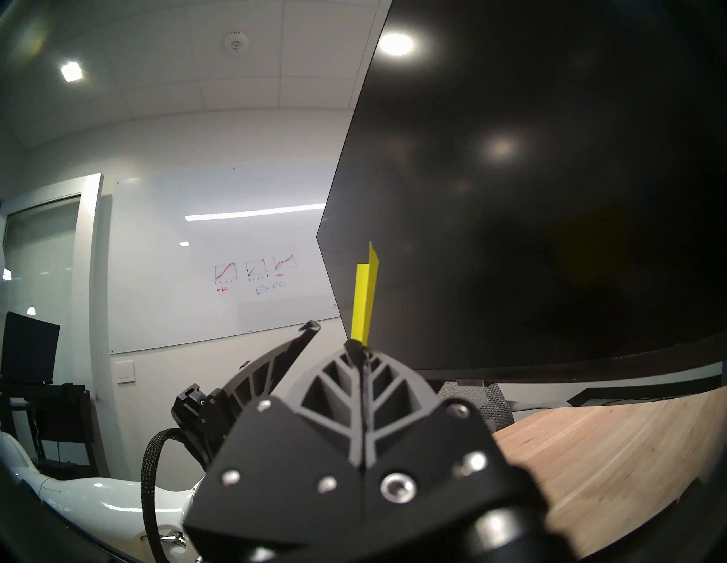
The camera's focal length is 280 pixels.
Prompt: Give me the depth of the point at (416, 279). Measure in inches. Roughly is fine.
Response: approximately 12 inches

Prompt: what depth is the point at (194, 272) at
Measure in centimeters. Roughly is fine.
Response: approximately 174 centimeters

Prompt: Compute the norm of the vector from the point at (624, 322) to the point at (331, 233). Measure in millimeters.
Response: approximately 513 millimeters

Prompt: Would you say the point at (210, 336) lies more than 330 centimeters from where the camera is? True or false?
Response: false

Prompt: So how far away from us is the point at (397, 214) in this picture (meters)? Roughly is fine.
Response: approximately 0.32 meters

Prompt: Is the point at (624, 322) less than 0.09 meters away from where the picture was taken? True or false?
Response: false

